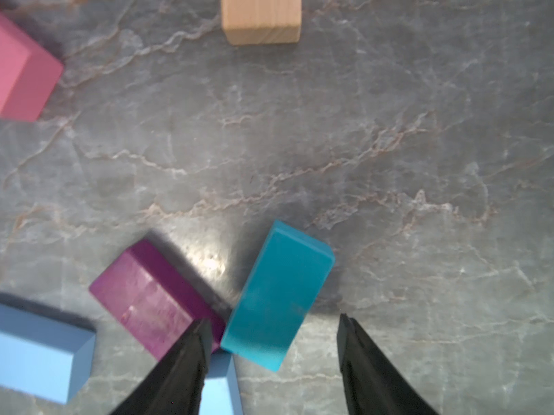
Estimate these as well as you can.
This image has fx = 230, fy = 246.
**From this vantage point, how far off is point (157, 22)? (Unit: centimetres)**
9.6

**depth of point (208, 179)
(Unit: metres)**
0.108

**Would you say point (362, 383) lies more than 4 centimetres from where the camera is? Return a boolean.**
true

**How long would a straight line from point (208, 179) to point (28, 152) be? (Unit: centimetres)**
8.6

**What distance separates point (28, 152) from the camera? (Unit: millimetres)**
106

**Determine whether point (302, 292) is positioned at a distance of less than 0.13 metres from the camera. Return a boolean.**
true

